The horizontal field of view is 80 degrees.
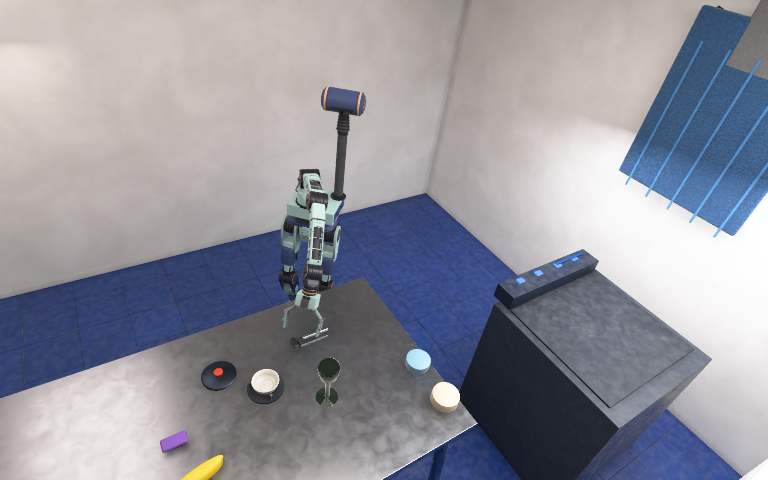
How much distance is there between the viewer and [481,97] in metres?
3.789

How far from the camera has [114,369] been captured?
1865 mm

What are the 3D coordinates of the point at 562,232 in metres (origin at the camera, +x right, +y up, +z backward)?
(1.346, 0.057, -3.432)

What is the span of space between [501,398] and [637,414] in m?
0.733

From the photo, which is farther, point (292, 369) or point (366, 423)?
point (292, 369)

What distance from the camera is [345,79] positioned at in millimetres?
3497

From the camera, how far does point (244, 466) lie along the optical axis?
1633mm

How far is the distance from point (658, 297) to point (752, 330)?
1.669ft

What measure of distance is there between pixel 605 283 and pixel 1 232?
12.093 feet

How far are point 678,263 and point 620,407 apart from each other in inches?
48.29

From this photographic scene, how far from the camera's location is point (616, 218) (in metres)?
3.028

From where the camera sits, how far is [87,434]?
65.05 inches

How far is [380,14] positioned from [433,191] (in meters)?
1.857

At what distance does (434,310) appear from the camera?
3507 millimetres

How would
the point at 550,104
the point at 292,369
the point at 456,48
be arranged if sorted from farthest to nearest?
1. the point at 456,48
2. the point at 550,104
3. the point at 292,369

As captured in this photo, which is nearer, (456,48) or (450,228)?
(456,48)

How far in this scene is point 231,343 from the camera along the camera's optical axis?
6.668 ft

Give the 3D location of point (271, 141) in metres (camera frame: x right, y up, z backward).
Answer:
(-0.859, 0.752, -3.476)

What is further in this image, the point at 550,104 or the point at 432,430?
the point at 550,104

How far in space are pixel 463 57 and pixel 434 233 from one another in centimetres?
155.5

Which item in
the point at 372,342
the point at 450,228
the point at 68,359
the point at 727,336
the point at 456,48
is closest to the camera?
the point at 372,342

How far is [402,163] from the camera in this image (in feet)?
14.315

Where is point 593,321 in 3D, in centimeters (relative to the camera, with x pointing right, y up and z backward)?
(108.7, -42.3, -236.1)
